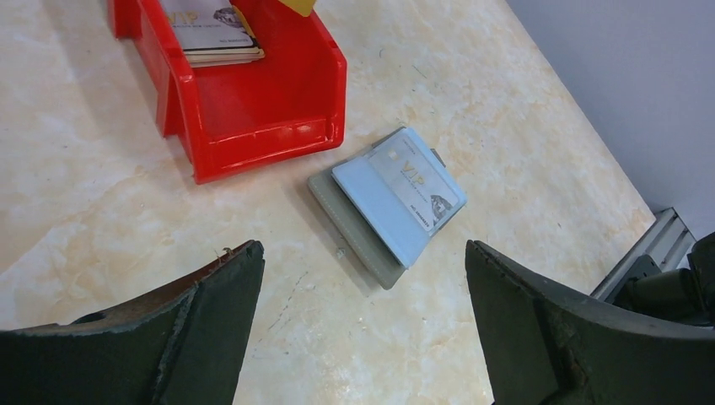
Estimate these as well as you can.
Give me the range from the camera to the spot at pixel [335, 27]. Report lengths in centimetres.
40.6
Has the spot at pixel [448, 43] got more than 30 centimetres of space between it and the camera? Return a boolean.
True
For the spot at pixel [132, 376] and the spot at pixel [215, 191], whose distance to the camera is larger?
spot at pixel [215, 191]
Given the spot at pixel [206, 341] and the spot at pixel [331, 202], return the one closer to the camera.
spot at pixel [206, 341]
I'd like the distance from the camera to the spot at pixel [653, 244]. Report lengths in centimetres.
56.3
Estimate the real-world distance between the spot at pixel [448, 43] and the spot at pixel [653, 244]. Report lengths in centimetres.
44.4
